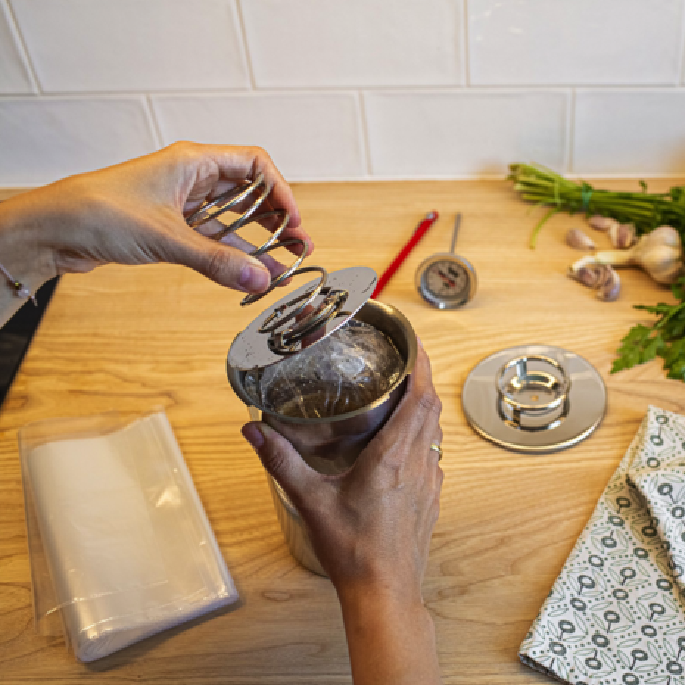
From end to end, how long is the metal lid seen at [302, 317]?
9.2 centimeters
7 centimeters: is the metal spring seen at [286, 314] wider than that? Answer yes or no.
no
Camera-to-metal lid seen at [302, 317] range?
56.6 centimeters
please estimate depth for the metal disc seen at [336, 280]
58.8 centimeters
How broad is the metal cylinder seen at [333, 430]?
8.6 centimeters
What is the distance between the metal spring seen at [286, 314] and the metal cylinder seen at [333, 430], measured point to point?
7.0 centimeters
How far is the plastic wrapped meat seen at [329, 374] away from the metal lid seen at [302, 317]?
3.5 centimeters
